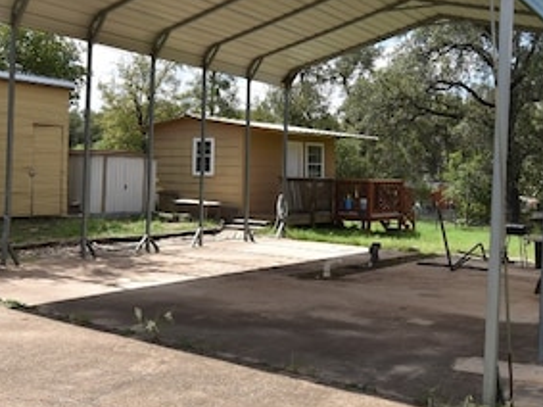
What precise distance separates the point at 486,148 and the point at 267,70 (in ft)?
38.5

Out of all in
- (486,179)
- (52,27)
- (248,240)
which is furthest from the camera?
(486,179)

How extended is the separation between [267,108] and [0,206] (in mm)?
24515

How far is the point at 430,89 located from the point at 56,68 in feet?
43.9

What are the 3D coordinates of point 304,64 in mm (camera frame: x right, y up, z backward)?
(592, 2580, -13669)

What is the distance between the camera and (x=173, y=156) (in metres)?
20.7

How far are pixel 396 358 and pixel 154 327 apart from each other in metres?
1.83

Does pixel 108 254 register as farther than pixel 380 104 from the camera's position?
No

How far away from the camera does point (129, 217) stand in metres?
17.6

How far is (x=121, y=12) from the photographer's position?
9.94 m

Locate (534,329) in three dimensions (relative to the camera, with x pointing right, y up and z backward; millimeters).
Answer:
(2247, -1070, -6622)

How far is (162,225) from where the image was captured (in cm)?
1589

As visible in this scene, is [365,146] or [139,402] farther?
[365,146]

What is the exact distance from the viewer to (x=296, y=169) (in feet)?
70.2

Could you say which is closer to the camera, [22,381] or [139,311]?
[22,381]

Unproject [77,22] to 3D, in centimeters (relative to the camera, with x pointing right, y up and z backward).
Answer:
(-261, 244, -971)

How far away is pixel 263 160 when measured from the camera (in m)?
20.5

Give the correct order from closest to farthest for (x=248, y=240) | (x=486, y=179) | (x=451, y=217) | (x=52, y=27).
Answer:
(x=52, y=27) → (x=248, y=240) → (x=486, y=179) → (x=451, y=217)

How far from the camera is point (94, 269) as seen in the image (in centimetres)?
925

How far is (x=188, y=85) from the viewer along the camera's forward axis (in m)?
38.4

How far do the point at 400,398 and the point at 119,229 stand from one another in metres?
10.7

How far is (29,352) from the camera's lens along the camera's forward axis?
4915mm

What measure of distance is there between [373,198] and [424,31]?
7.76m
